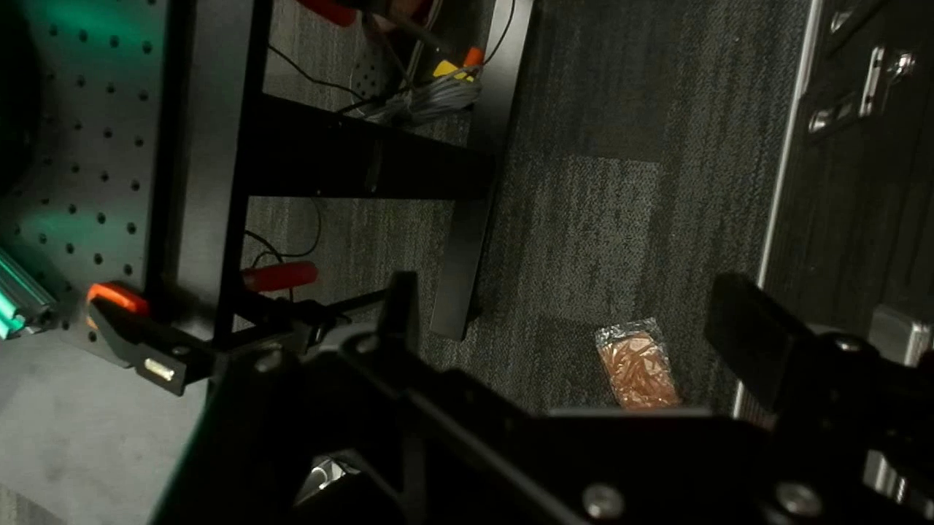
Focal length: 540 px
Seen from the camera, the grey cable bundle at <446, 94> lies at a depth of 61 centimetres.
